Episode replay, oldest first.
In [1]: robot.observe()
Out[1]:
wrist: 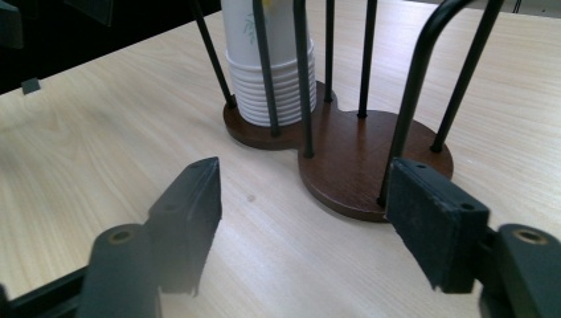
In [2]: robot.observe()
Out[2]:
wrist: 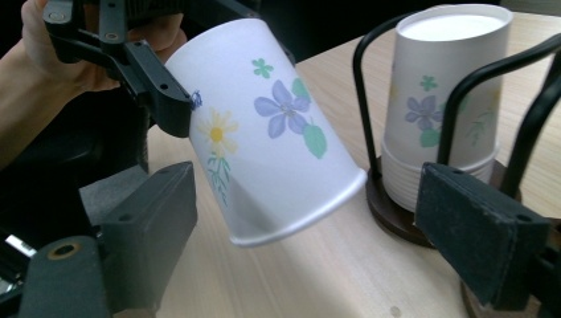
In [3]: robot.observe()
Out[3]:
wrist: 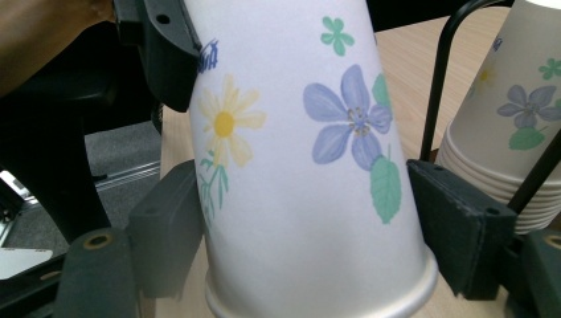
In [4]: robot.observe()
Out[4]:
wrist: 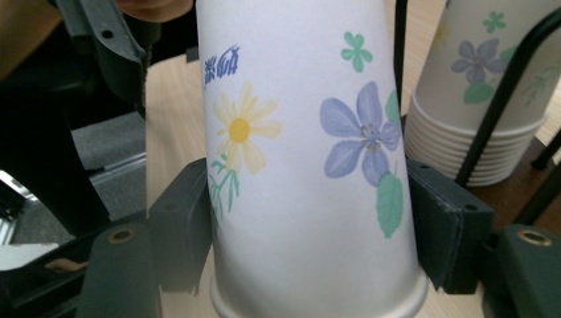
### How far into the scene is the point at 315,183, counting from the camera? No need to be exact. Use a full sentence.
The depth of the point at 315,183 is 55 millimetres.

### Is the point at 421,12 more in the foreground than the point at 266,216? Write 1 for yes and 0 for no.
0

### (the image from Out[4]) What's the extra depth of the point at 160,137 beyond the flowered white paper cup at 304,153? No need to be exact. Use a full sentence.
The difference in camera distance, the point at 160,137 minus the flowered white paper cup at 304,153, is 246 millimetres.

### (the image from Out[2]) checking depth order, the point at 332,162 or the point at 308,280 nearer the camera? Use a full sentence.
Looking at the point at 332,162 and the point at 308,280, the camera sits closer to the point at 332,162.

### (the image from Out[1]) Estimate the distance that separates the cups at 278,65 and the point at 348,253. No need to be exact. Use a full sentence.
The cups at 278,65 and the point at 348,253 are 137 millimetres apart.

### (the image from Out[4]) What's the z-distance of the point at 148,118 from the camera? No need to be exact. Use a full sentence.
The point at 148,118 sits 330 millimetres from the camera.

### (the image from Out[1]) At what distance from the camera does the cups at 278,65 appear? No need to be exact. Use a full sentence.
The cups at 278,65 have a depth from the camera of 210 millimetres.

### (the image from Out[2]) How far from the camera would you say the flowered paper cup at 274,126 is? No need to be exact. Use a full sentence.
The z-distance from the camera to the flowered paper cup at 274,126 is 112 millimetres.

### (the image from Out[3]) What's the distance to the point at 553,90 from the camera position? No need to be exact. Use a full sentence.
Seen from the camera, the point at 553,90 lies at a depth of 123 millimetres.

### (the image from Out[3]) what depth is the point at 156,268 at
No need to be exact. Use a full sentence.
The estimated depth of the point at 156,268 from the camera is 65 millimetres.

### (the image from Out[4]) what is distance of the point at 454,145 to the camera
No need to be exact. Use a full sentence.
The estimated depth of the point at 454,145 from the camera is 167 millimetres.

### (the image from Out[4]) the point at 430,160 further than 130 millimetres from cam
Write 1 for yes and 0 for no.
1

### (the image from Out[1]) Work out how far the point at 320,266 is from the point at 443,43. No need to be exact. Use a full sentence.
The segment joining the point at 320,266 and the point at 443,43 has a length of 326 millimetres.

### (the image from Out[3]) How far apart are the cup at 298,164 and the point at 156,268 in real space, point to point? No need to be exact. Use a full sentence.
The distance separating the cup at 298,164 and the point at 156,268 is roughly 40 millimetres.

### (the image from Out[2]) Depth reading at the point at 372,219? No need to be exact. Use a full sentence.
The image puts the point at 372,219 at a depth of 229 millimetres.

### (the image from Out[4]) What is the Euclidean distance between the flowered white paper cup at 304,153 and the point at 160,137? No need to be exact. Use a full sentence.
The segment joining the flowered white paper cup at 304,153 and the point at 160,137 has a length of 278 millimetres.

